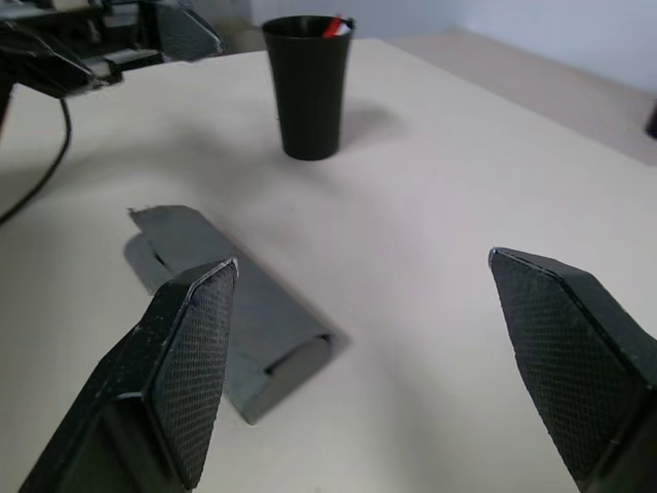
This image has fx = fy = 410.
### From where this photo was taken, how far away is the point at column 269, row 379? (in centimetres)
approx. 19.2 cm

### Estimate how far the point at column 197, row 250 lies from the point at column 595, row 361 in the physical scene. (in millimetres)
approx. 229 mm

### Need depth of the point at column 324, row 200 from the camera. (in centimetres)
approx. 34.9 cm

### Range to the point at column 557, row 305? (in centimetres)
approx. 7.3 cm

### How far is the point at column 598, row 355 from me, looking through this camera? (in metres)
approx. 0.063 m

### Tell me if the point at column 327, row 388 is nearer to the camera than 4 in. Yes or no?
no

